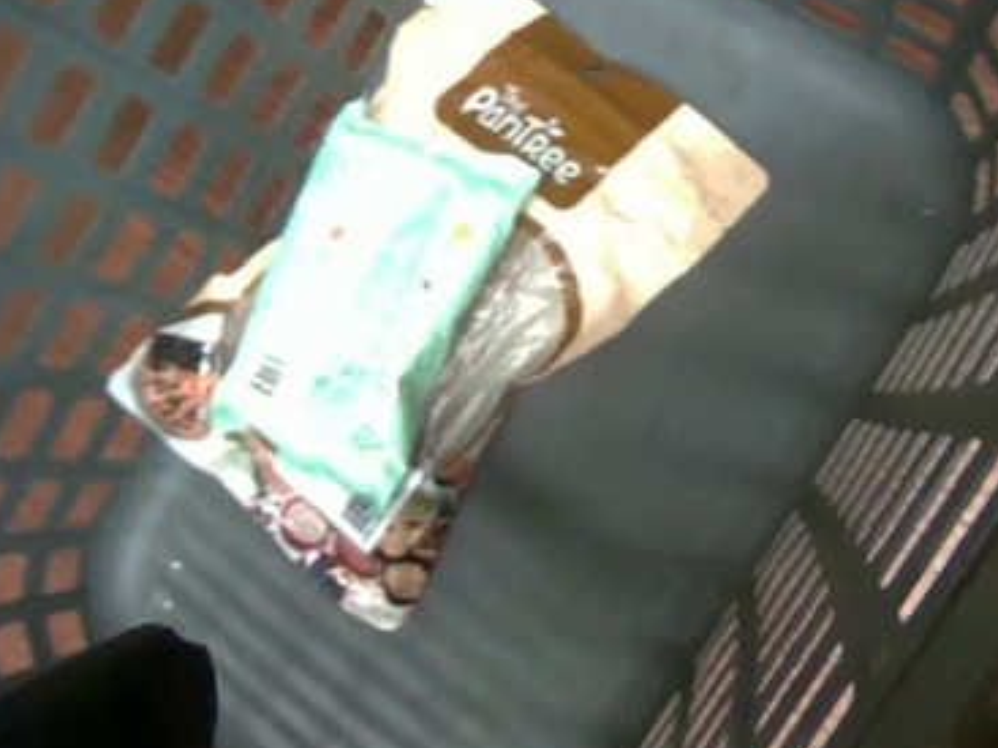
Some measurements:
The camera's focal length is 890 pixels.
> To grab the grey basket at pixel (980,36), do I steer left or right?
right
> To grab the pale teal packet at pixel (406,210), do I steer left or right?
left
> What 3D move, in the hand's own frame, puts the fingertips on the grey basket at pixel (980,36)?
10.7 cm right, 4.5 cm up, 20.8 cm forward
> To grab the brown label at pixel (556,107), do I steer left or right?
left
